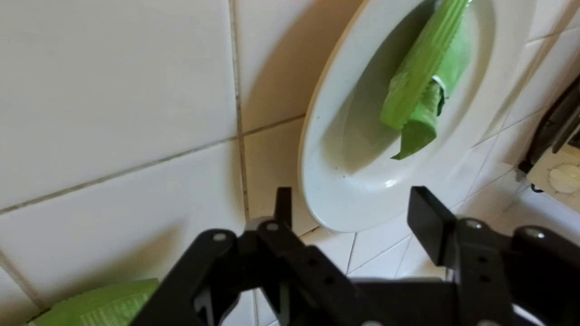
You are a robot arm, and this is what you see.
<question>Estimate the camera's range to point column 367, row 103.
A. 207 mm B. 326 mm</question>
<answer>A</answer>
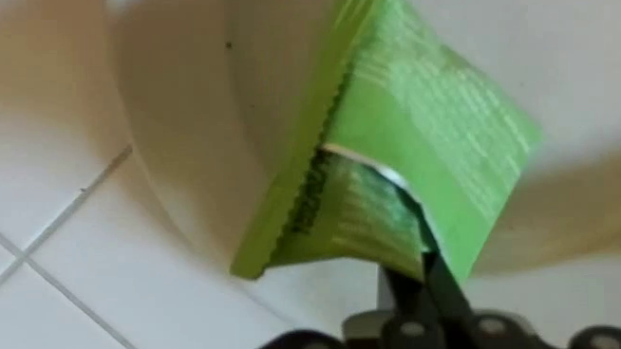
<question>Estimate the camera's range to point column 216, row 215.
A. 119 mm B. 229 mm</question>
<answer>B</answer>
